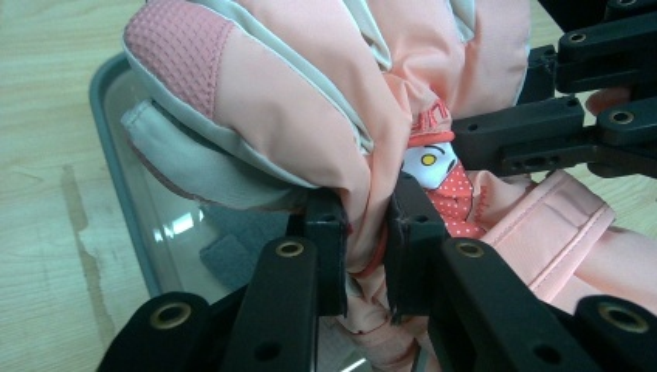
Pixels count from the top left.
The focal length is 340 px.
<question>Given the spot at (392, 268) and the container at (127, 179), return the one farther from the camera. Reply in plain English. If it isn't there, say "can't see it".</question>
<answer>I'd go with the container at (127, 179).</answer>
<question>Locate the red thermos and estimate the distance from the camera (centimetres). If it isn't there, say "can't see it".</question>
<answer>can't see it</answer>
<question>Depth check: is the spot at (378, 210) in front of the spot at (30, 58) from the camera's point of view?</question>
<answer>yes</answer>
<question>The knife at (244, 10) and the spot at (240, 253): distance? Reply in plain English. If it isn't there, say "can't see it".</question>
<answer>can't see it</answer>
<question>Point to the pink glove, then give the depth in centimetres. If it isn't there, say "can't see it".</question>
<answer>(310, 101), 7.5 cm</answer>
